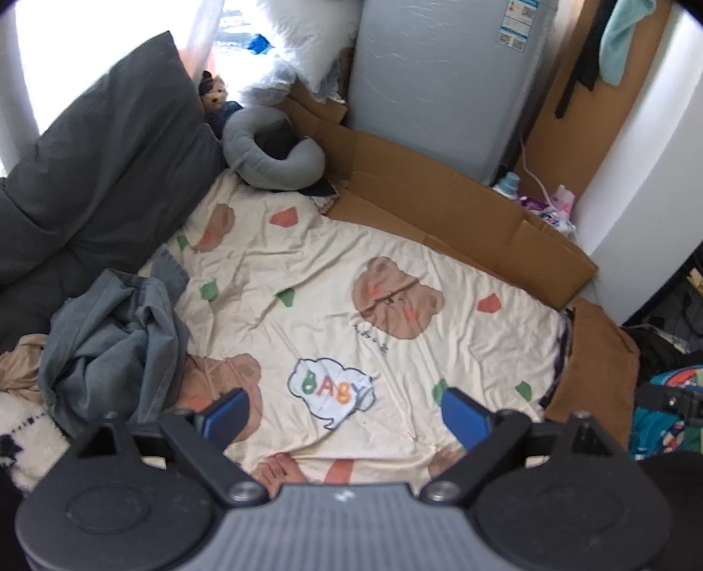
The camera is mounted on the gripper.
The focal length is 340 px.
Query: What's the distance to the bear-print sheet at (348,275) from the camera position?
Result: 78.3 centimeters
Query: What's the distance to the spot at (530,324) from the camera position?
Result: 76.3 centimeters
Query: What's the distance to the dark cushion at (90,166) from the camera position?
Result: 48.3 centimeters
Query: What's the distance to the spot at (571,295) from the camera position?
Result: 75.5 centimeters
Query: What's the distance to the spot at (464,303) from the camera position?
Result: 78.3 centimeters
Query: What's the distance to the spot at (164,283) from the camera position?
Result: 63.8 centimeters
